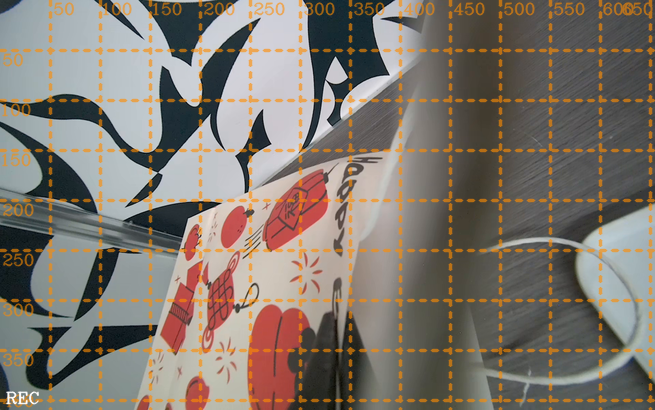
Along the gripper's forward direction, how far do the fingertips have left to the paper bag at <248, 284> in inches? 1.9 in
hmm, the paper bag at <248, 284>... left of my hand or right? left
